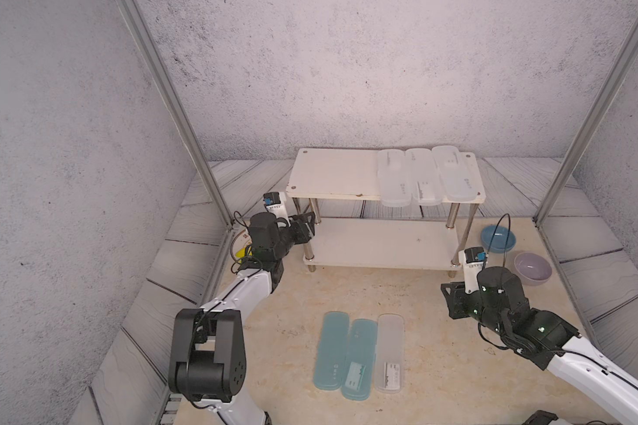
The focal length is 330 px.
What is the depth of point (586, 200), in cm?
101.3
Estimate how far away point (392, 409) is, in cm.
81.5
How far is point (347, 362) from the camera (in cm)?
87.6
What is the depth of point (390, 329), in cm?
93.9
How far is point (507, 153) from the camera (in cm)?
107.1
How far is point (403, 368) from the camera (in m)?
0.87
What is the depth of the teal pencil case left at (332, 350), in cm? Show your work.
Actual size ≈ 22.1 cm
Edge pixels: (327, 390), (337, 311)
Apparent size = √((337 - 327)² + (390 - 311)²) = 80 px
Depth = focal length · actual size / apparent size = 330 · 22.1 / 80 = 91.2 cm
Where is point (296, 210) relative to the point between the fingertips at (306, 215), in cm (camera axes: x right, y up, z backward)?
-1.8, 1.0, 3.5
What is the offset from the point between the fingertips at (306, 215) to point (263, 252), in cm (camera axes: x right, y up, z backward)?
-5.8, -9.6, 19.4
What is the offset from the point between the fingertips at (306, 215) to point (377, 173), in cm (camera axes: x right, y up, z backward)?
19.5, 10.5, 6.2
